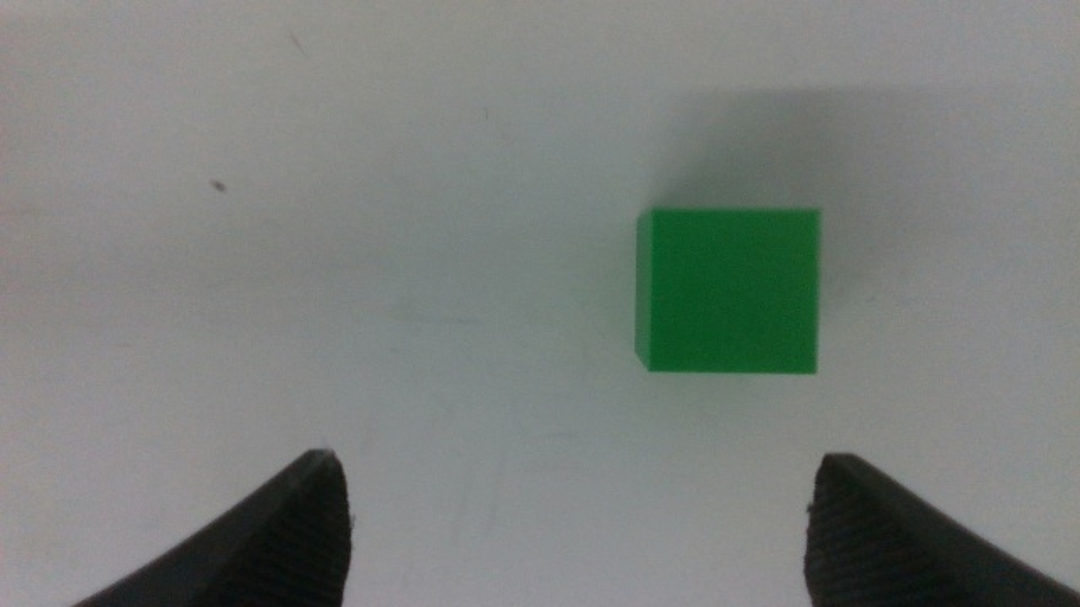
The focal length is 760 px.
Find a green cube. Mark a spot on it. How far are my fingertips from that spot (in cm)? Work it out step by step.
Where the fingertips would meet: at (582, 505), depth ≈ 11.9 cm
Green cube: at (728, 289), depth ≈ 22.5 cm
Ahead = object depth − fingertip depth = 22.5 − 11.9 = 10.6 cm
Right of the fingertips ≈ 4.9 cm
Down from the fingertips ≈ -3.5 cm
Distance = √(ahead² + right² + down²) = √(10.6² + 4.9² + (-3.5)²) = 12.2 cm
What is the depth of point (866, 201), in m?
0.27
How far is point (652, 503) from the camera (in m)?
0.28
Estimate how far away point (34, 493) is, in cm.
28.5
